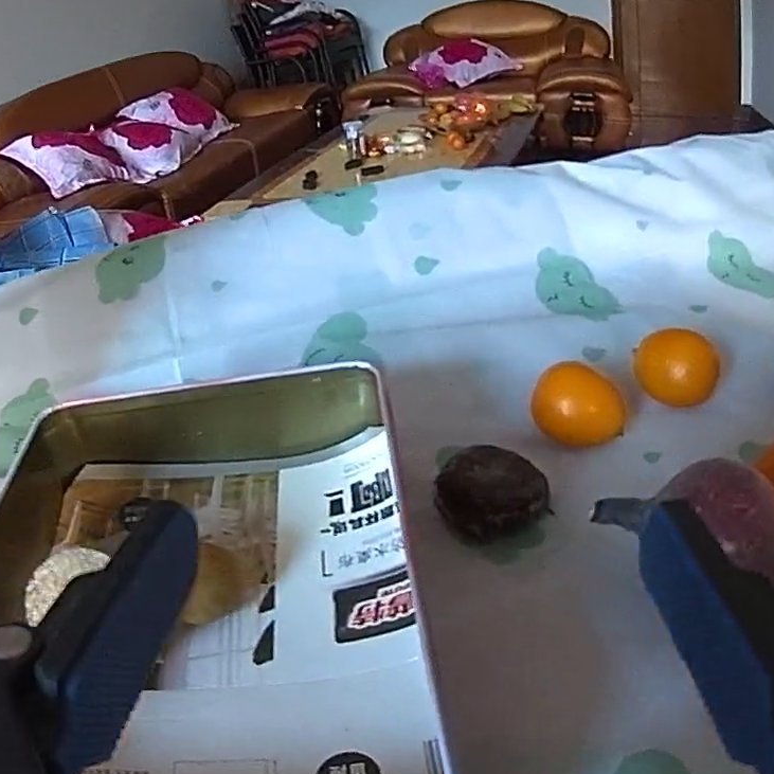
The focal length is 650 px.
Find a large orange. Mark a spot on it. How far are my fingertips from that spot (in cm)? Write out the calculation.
Where the fingertips would meet: at (416, 503), depth ≈ 13.1 cm
Large orange: at (579, 406), depth ≈ 25.8 cm
Forward = object depth - fingertip depth = 25.8 - 13.1 = 12.7 cm
Right of the fingertips ≈ 6.6 cm
Down from the fingertips ≈ -0.6 cm
Total distance = √(forward² + right² + down²) = √(12.7² + 6.6² + (-0.6)²) = 14.3 cm
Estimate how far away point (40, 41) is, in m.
2.491
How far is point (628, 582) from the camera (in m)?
0.202
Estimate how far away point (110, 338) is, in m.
0.329
